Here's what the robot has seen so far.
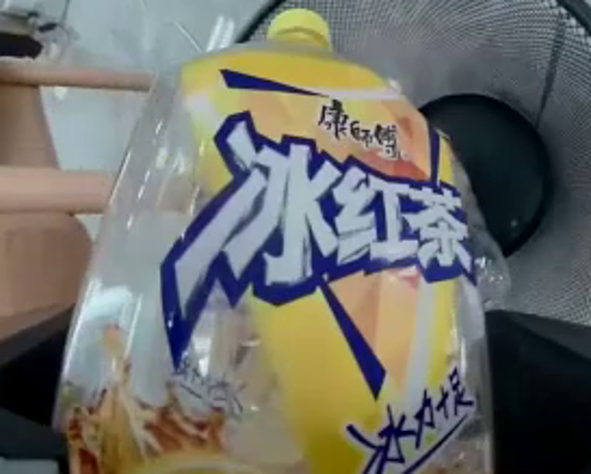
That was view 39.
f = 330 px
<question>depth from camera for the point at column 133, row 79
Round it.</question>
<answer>around 0.51 m</answer>
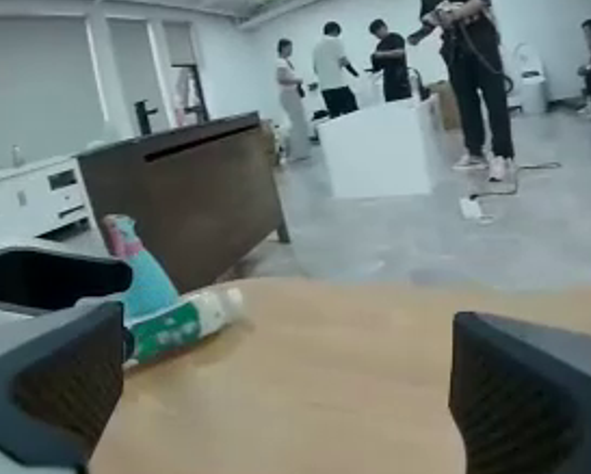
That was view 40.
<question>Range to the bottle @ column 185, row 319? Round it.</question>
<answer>around 0.43 m</answer>
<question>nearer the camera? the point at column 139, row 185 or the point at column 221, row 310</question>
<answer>the point at column 221, row 310</answer>
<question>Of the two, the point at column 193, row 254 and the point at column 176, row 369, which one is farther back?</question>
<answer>the point at column 193, row 254</answer>
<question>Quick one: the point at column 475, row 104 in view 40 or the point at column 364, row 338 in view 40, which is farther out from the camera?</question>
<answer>the point at column 475, row 104 in view 40</answer>
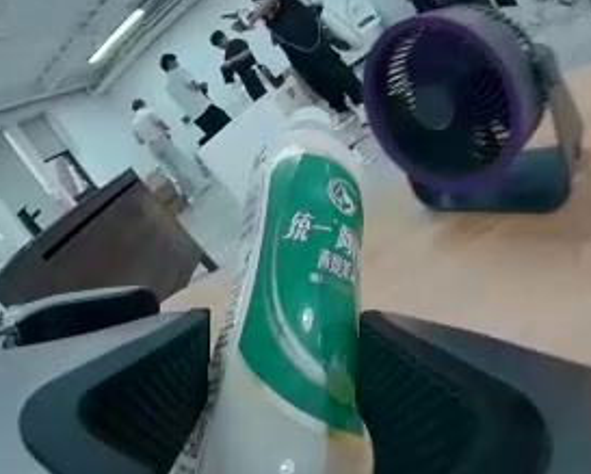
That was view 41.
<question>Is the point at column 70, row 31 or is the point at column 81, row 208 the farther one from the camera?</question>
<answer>the point at column 70, row 31</answer>
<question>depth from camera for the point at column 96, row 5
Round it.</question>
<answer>around 3.10 m</answer>
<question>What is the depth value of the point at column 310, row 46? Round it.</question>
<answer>around 2.00 m</answer>
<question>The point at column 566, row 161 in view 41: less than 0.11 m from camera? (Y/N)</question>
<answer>N</answer>
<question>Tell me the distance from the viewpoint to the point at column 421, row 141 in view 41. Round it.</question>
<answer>around 0.28 m</answer>
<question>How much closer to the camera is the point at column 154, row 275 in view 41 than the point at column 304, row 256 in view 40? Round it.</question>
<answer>0.23 m</answer>
